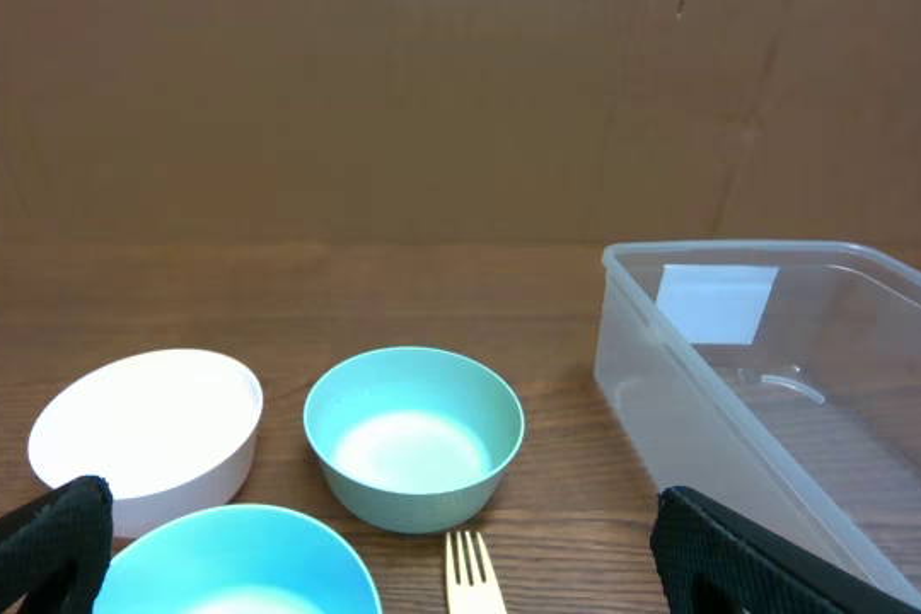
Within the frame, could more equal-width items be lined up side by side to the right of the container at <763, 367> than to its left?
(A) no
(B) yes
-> A
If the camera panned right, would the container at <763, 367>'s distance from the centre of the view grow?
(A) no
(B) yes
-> A
